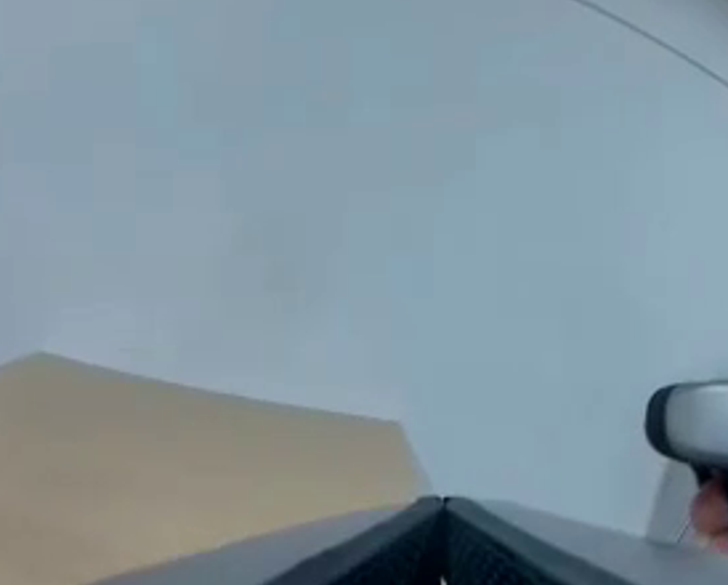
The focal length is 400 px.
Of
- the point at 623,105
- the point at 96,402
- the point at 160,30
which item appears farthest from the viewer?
the point at 623,105

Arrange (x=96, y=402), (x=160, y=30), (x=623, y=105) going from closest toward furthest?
(x=96, y=402) < (x=160, y=30) < (x=623, y=105)

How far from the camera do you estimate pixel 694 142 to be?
1043 millimetres

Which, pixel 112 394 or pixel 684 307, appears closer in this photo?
pixel 112 394

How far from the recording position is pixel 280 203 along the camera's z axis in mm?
986

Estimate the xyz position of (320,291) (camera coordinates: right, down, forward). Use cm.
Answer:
(-11.0, -0.3, 100.7)

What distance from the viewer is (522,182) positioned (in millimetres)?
1018

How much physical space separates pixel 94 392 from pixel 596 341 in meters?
1.320

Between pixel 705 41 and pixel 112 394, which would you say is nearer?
pixel 112 394

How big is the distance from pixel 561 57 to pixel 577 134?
245 millimetres

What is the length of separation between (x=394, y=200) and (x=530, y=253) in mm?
400

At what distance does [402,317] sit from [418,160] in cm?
40.8

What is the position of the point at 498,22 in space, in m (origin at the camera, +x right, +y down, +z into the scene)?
(0.358, -0.781, 0.982)

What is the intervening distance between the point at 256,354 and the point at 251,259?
23.8cm

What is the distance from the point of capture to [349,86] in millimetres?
974

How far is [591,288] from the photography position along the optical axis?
1.052m

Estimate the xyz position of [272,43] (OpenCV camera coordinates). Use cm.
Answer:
(-25.3, -63.8, 95.4)

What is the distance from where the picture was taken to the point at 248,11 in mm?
942

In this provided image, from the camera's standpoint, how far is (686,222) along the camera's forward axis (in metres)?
1.059

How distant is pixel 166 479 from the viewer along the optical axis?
58.3 centimetres

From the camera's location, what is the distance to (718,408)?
0.089 m

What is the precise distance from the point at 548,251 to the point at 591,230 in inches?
6.29

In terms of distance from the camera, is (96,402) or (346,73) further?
(346,73)
